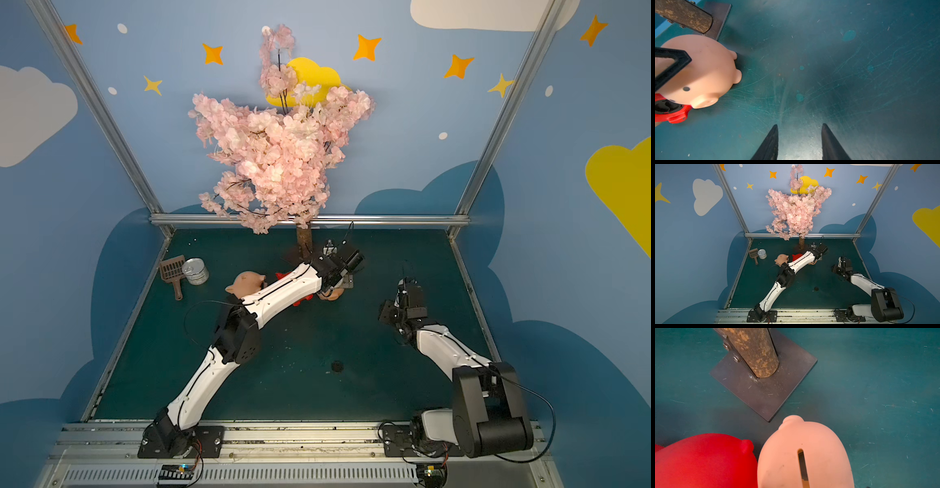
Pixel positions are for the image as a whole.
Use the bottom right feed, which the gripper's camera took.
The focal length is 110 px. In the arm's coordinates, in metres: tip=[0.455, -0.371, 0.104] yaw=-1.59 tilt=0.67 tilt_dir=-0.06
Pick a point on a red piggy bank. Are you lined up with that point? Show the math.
Red piggy bank: at (701, 474)
Going straight down, the gripper lands at: (812, 485)
Error right in the image: about -0.098 m
Error up in the image: about 0.007 m
Image right, in the arm's axes = (cos(yaw), sin(yaw)) = (cos(-1.59), sin(-1.59)) = (-0.019, -1.000)
Image up, in the arm's axes = (-sin(yaw), cos(yaw)) = (1.000, -0.019)
Move = error right * image right + error up * image up = -0.098 * (-0.019, -1.000) + 0.007 * (1.000, -0.019) = (0.009, 0.098) m
Goal = tip + move = (0.455, -0.371) + (0.009, 0.098) = (0.464, -0.273) m
Length of the move = sqrt(0.009^2 + 0.098^2) = 0.098 m
Lined up (within 0.02 m)? 0.098 >= 0.02, so no
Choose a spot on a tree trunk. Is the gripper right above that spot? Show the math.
Tree trunk: at (754, 347)
Going straight down, the gripper lands at: (812, 485)
Error right in the image: about -0.073 m
Error up in the image: about 0.145 m
Image right, in the arm's axes = (cos(yaw), sin(yaw)) = (cos(-1.59), sin(-1.59)) = (-0.019, -1.000)
Image up, in the arm's axes = (-sin(yaw), cos(yaw)) = (1.000, -0.019)
Move = error right * image right + error up * image up = -0.073 * (-0.019, -1.000) + 0.145 * (1.000, -0.019) = (0.146, 0.070) m
Goal = tip + move = (0.455, -0.371) + (0.146, 0.070) = (0.601, -0.301) m
Length of the move = sqrt(0.146^2 + 0.070^2) = 0.162 m
Lined up (within 0.02 m)? 0.162 >= 0.02, so no
